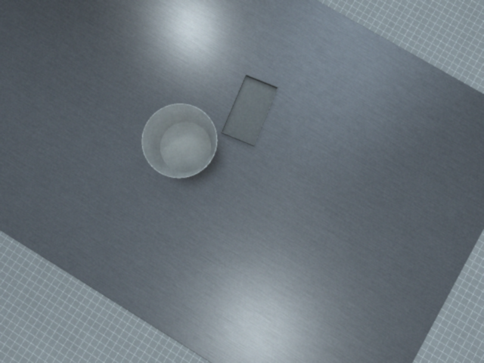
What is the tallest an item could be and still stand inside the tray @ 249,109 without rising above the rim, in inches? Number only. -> 0.3
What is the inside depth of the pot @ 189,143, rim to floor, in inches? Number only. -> 2.8
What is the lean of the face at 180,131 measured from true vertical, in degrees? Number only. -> 90
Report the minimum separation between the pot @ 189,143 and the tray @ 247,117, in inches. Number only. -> 1.0
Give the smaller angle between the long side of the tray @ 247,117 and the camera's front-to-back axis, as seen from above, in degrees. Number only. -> 23
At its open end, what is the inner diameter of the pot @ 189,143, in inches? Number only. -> 6.1
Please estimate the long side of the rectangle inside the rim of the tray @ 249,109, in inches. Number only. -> 5.8
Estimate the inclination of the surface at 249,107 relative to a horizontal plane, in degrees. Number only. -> 0
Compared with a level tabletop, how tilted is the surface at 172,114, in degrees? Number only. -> 76
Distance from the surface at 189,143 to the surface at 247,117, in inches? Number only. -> 5.8
